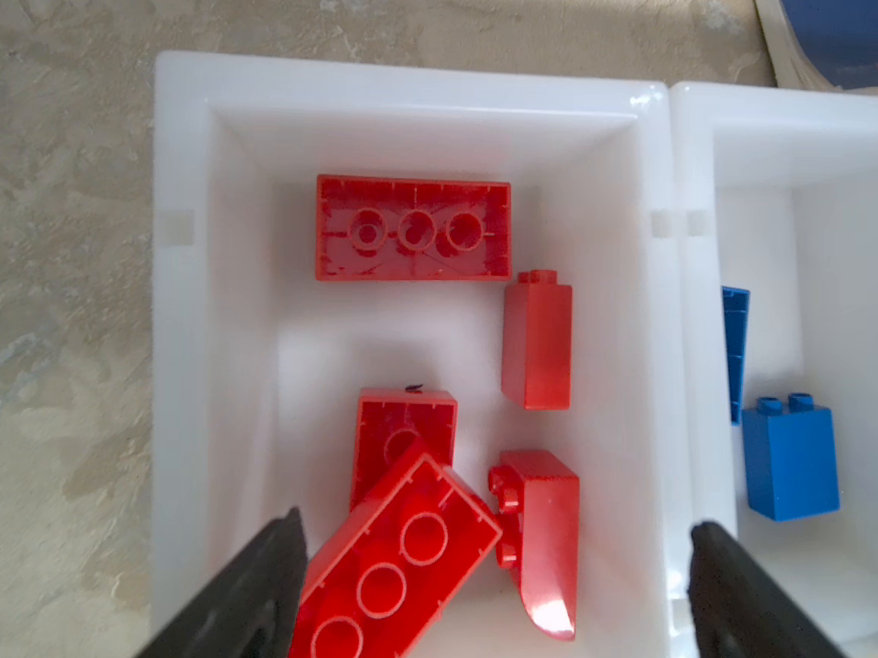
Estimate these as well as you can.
Q: How should I move, left or right, to get my gripper in line with the red lego at (x=393, y=230)?
A: For the red lego at (x=393, y=230), it's left.
Q: How much farther forward along the gripper's pointing direction is the red lego at (x=393, y=230) than the fingertips? Measure in inches.
A: I'd say 3.8 inches.
Q: Should the gripper go up or down in the onboard camera view so it's aimed squarely at the red lego at (x=393, y=230)?
A: Head up to aim at the red lego at (x=393, y=230).
